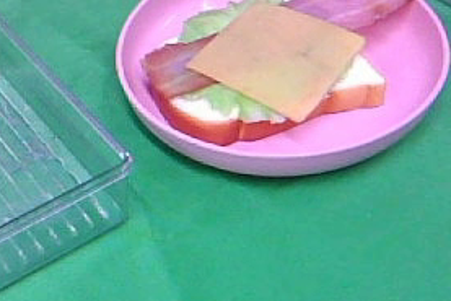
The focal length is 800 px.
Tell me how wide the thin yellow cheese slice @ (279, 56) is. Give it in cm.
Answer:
About 8.0 centimetres across.
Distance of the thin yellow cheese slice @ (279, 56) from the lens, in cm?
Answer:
Roughly 51.2 centimetres.
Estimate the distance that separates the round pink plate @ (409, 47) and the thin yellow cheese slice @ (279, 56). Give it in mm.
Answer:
They're about 91 millimetres apart.
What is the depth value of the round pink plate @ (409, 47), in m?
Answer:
Somewhere near 0.532 metres.
